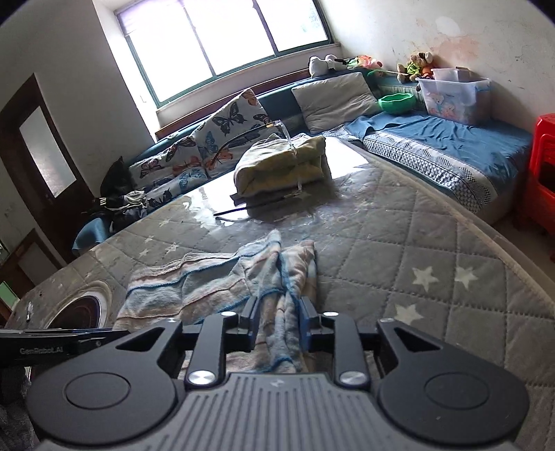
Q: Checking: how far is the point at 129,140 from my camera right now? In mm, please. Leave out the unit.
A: 1776
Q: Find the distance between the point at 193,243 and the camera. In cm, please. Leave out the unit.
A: 36.5
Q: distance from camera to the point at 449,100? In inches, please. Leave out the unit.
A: 40.6
